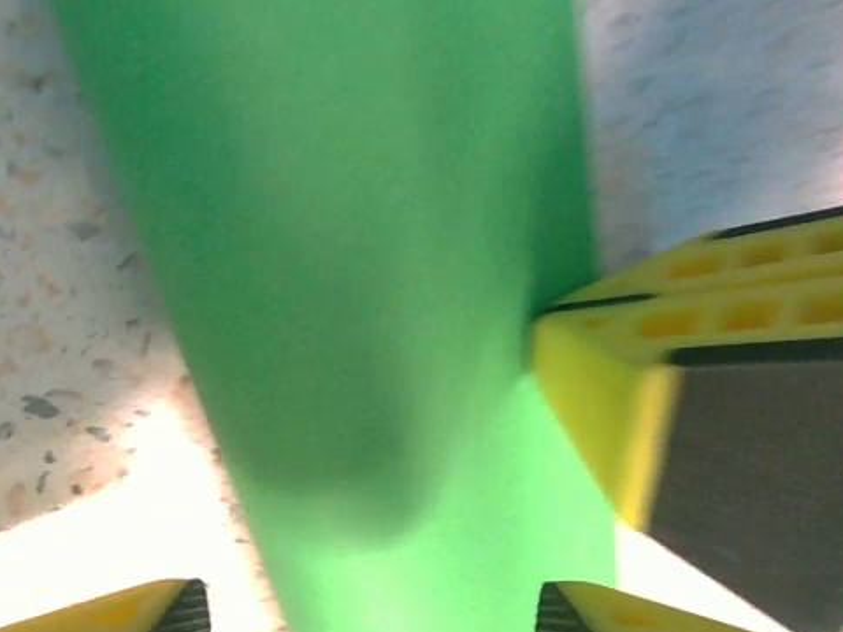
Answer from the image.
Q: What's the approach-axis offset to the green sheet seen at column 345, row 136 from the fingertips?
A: Roughly 4.0 centimeters.
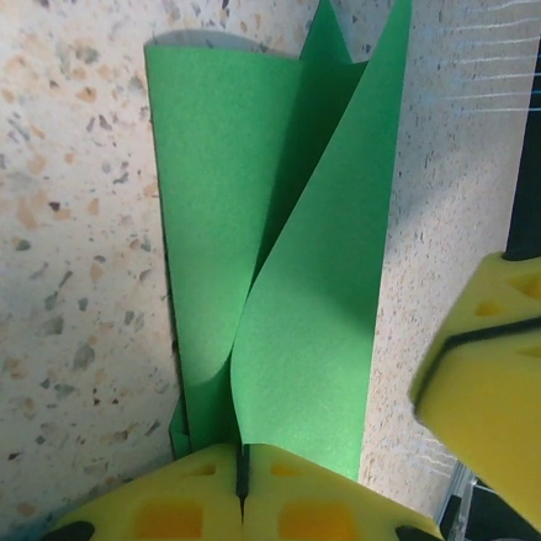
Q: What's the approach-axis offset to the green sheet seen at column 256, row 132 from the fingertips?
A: Roughly 2.4 centimeters.
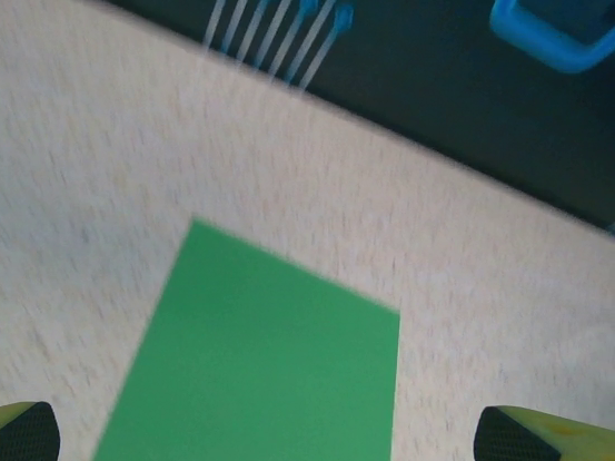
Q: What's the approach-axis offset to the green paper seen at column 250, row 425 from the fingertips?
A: Roughly 13.9 centimeters.
